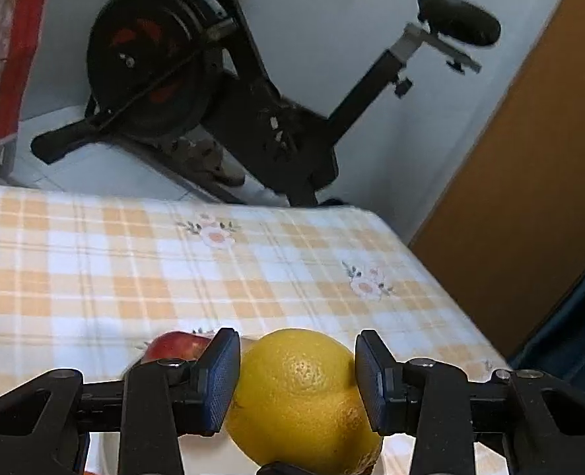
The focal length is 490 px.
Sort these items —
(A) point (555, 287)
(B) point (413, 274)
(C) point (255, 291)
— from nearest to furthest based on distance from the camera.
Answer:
(C) point (255, 291) < (B) point (413, 274) < (A) point (555, 287)

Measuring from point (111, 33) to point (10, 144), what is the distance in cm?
49.0

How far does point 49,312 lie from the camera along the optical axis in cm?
34.2

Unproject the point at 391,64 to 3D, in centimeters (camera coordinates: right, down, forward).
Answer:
(23.0, -39.8, 107.8)

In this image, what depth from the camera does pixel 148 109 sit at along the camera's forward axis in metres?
1.348

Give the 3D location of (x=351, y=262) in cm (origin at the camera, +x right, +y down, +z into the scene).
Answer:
(6.8, 2.9, 56.6)

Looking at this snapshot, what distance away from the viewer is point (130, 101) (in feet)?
4.406

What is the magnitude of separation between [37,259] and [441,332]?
0.415m

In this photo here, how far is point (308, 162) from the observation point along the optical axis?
1.248 meters

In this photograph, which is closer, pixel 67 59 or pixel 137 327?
pixel 137 327

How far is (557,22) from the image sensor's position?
665 millimetres

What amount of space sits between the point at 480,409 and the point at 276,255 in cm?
43.3

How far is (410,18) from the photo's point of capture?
4.104 ft

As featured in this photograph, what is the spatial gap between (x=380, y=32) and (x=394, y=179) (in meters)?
0.443

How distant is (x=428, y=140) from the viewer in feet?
4.519

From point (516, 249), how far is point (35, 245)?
30.52 inches

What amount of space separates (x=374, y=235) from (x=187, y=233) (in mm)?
262

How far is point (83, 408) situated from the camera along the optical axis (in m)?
0.090

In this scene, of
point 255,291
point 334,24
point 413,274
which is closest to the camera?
point 255,291

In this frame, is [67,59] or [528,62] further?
[67,59]

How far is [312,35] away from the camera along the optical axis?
1.369m

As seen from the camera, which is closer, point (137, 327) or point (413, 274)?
point (137, 327)

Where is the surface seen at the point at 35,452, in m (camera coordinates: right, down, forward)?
(-0.040, 0.033, 0.064)
